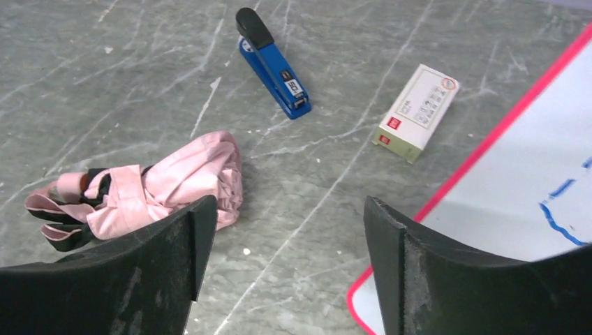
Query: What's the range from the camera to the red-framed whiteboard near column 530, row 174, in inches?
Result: Its depth is about 7.1 inches.
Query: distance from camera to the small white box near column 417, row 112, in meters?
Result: The depth is 0.345 meters.
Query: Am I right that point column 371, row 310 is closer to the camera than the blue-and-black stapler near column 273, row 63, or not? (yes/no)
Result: Yes
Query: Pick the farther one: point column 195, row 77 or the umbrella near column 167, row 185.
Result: Point column 195, row 77 sits farther back.
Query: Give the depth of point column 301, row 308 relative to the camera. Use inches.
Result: 11.7 inches from the camera.
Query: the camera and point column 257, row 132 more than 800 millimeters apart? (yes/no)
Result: No
